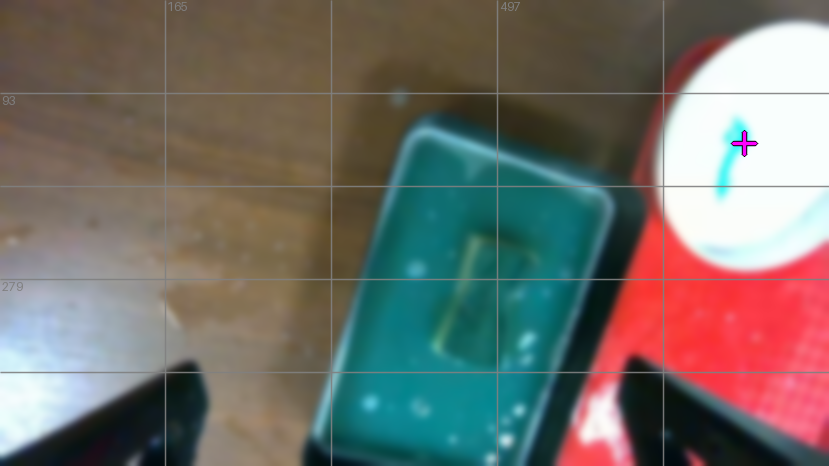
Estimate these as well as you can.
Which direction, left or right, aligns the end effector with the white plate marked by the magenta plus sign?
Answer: Right.
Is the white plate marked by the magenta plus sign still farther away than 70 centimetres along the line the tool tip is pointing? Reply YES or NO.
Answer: NO.
